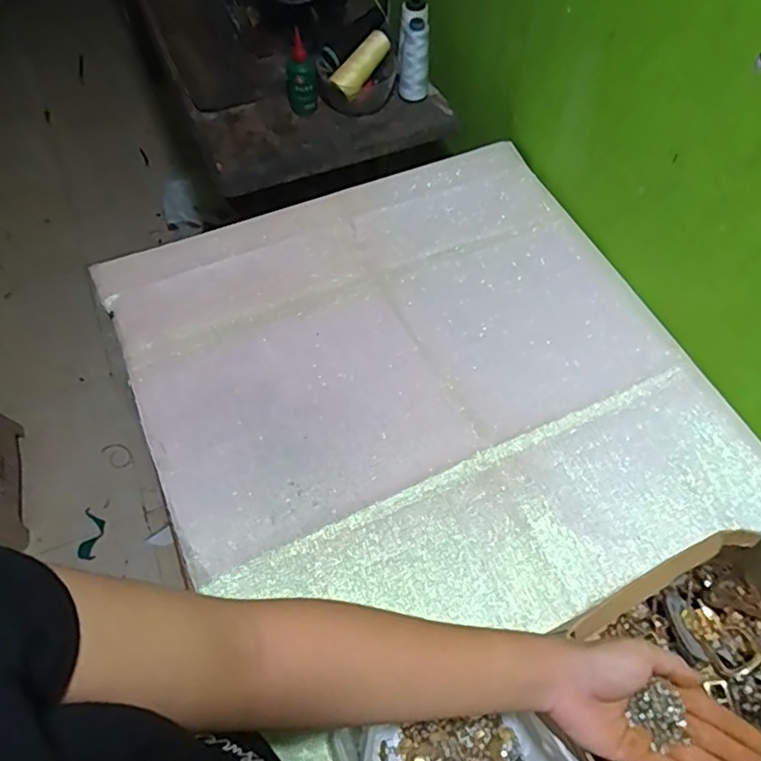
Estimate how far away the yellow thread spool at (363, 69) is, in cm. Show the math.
Opposite edges: (387, 36), (339, 90)
Physical size ~ 11.0 cm
Size in the image = sqrt((387 - 339)**2 + (90 - 36)**2) = 72 px
Focal length ~ 580 px
Depth = focal length * physical size / size in the image = 580 * 11.0 / 72 = 88.6 cm
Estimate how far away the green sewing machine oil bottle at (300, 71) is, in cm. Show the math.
Opposite edges: (295, 26), (304, 116)
Physical size ~ 13.4 cm
Size in the image = sqrt((304 - 295)**2 + (116 - 26)**2) = 90 px
Depth = focal length * physical size / size in the image = 580 * 13.4 / 90 = 86.4 cm
